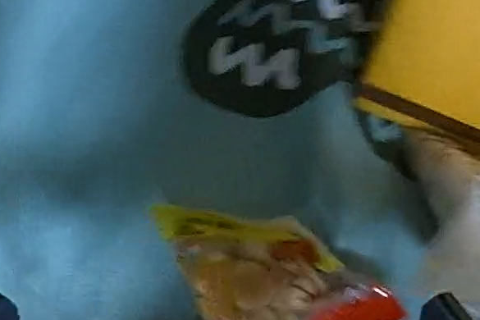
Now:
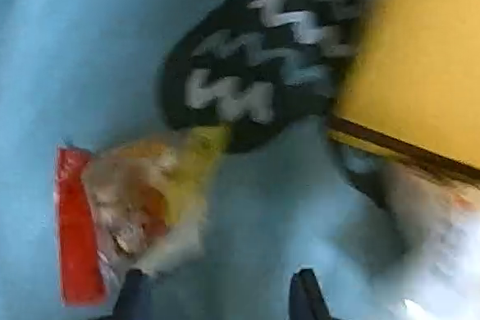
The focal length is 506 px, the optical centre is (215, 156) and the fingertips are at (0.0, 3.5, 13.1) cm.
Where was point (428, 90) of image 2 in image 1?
[459, 51]
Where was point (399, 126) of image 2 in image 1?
[427, 93]
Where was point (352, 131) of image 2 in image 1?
[378, 98]
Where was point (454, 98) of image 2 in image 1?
out of view
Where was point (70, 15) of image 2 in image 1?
out of view
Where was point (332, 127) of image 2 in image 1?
[358, 94]
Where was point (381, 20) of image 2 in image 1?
out of view
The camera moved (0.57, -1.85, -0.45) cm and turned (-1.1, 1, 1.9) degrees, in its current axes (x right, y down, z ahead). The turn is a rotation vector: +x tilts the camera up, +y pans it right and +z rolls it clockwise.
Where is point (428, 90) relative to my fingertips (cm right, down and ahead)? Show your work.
Match in image 1: (459, 51)
Lens distortion: too large to triangulate
Estimated depth ≈ 16.0 cm
Right of the camera ≈ 7.2 cm
Down from the camera ≈ -2.2 cm
Offset = (right, down, depth) − fingertips = (7.2, -2.2, 16.0) − (0.0, 3.5, 13.1) = (7.2, -5.7, 2.9) cm
Between the fingers? no
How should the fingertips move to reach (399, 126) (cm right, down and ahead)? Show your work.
Match in image 1: (427, 93)
Lens distortion: too large to triangulate
Estimated depth ≈ 18.2 cm
Right of the camera ≈ 6.9 cm
Down from the camera ≈ -1.1 cm
Offset = (right, down, depth) − fingertips = (6.9, -1.1, 18.2) − (0.0, 3.5, 13.1) = (6.9, -4.6, 5.1) cm
Between the fingers? no
